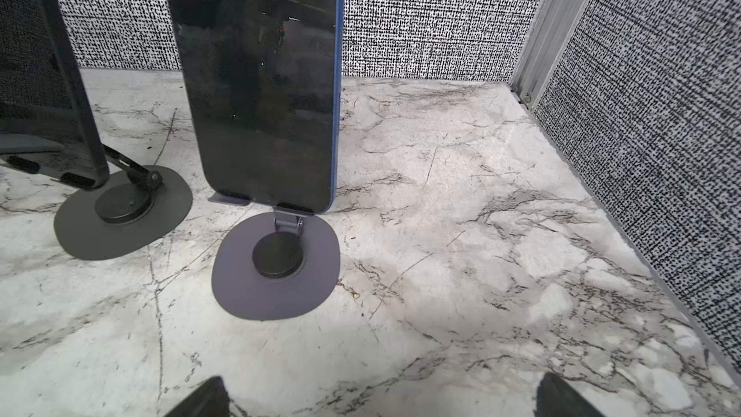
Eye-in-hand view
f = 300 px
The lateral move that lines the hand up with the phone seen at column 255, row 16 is 4.5 centimeters to the left.
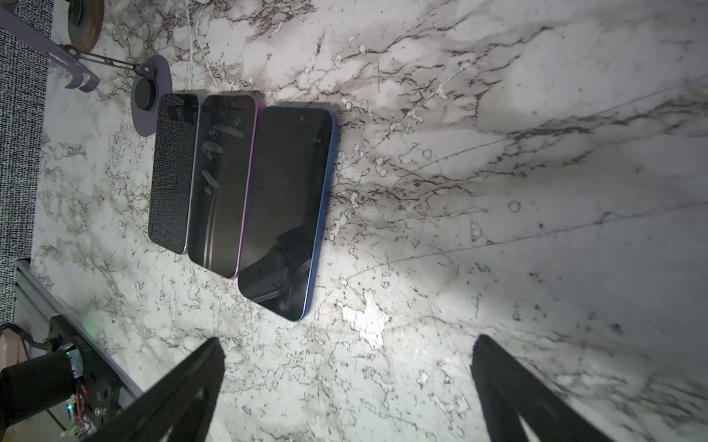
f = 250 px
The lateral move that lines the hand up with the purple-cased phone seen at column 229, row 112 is 9.4 centimeters to the left.
